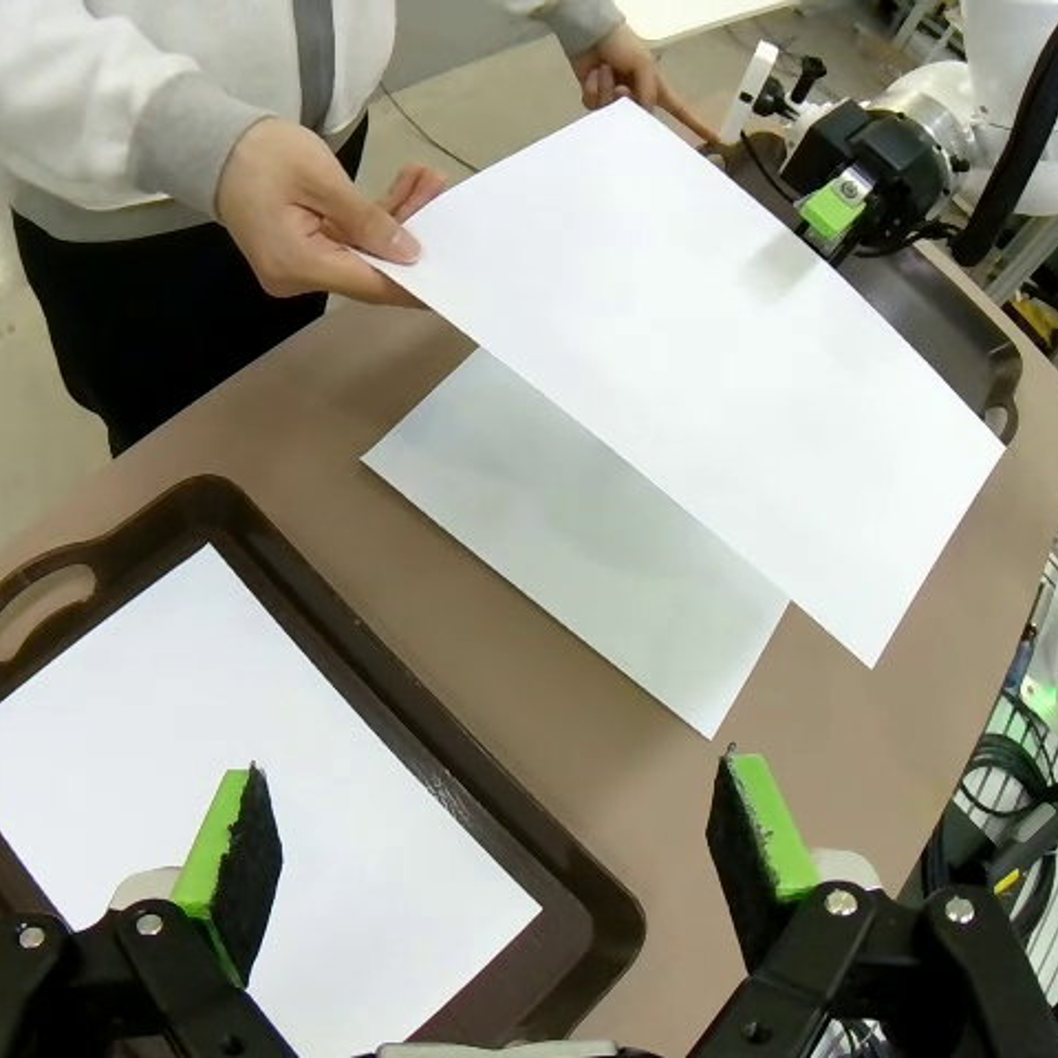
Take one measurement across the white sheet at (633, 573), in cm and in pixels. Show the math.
True size ≈ 29.2 cm
Edges: (422, 406), (750, 666)
Apparent size = √((750 - 422)² + (666 - 406)²) = 419 px
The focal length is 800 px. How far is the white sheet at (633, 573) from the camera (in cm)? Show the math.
Distance = focal length × true size / apparent size = 800 × 29.2 / 419 = 55.8 cm
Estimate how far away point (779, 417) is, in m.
0.38
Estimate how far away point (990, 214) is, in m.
0.40
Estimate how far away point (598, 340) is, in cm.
37.5
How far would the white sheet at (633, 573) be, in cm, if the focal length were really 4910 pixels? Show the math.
Distance = focal length × true size / apparent size = 4910 × 29.2 / 419 = 342.2 cm
